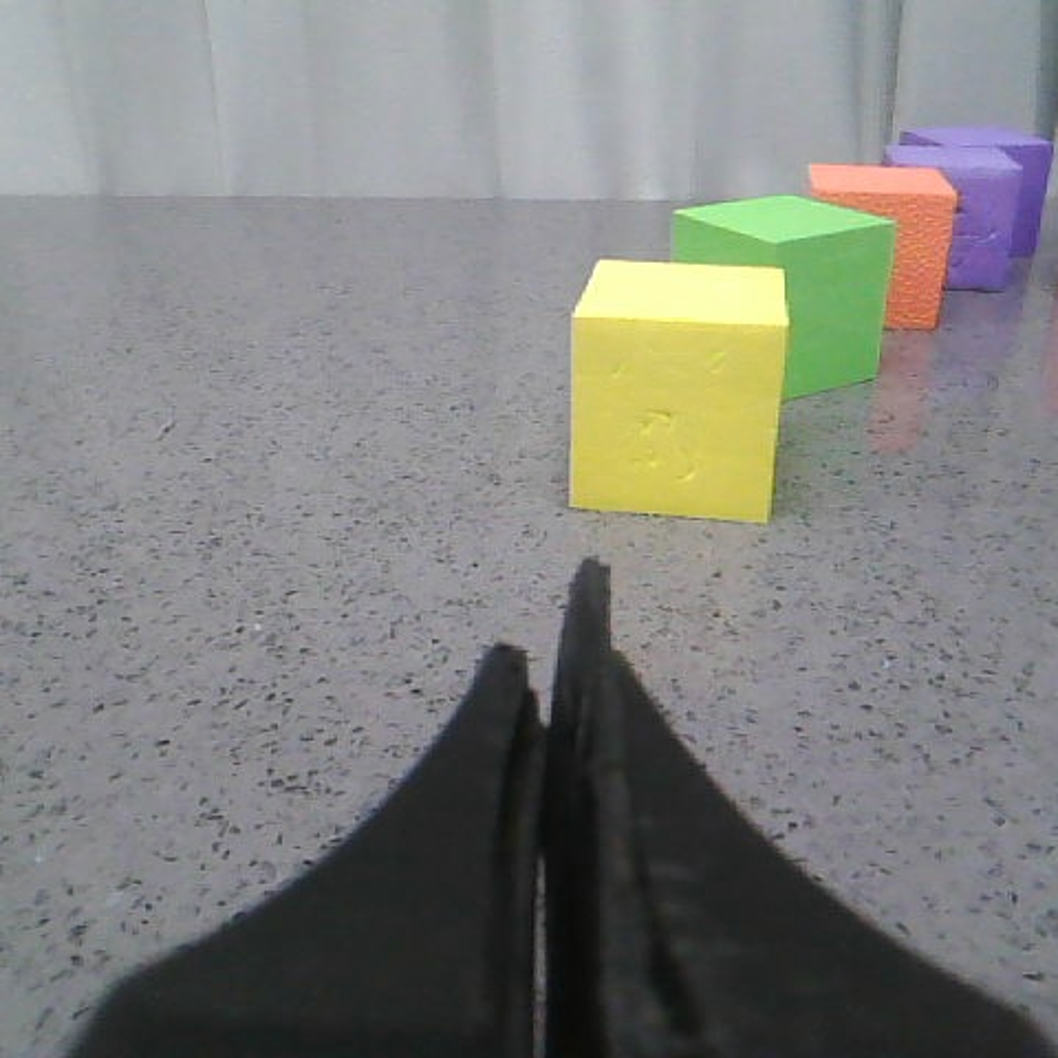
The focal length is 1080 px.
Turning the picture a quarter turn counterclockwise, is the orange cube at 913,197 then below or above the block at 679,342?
Above.
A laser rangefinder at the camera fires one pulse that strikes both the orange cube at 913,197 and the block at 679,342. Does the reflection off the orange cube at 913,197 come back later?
Yes.
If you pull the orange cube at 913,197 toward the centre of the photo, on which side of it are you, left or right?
Left.
